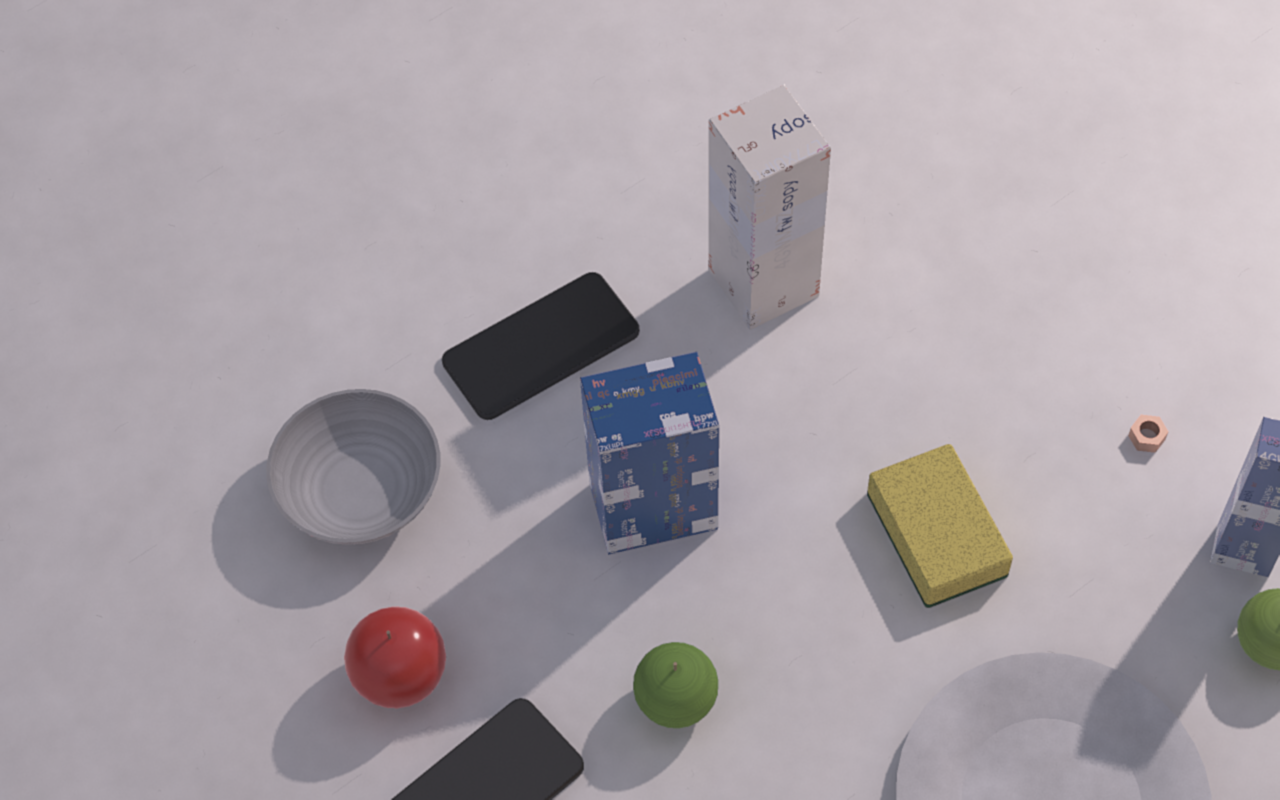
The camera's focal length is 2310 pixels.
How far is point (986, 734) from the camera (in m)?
1.709
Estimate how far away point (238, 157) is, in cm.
199.7
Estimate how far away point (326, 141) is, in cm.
200.3
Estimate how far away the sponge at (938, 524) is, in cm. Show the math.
Actual size ≈ 11.5 cm
Edge pixels: (905, 460), (973, 590)
Size in the image = √((973 − 905)² + (590 − 460)²) = 147 px
Distance from the camera = focal length × actual size / size in the image = 2310 × 11.5 / 147 = 180.7 cm
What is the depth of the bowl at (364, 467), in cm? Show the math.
Actual size ≈ 13.4 cm
Edge pixels: (267, 467), (439, 467)
Size in the image = 439 − 267 = 172 px
Distance from the camera = focal length × actual size / size in the image = 2310 × 13.4 / 172 = 180.0 cm
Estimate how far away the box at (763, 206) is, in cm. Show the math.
Actual size ≈ 9.7 cm
Edge pixels: (708, 206), (825, 208)
Size in the image = √((825 − 708)² + (208 − 206)²) = 117 px
Distance from the camera = focal length × actual size / size in the image = 2310 × 9.7 / 117 = 191.5 cm
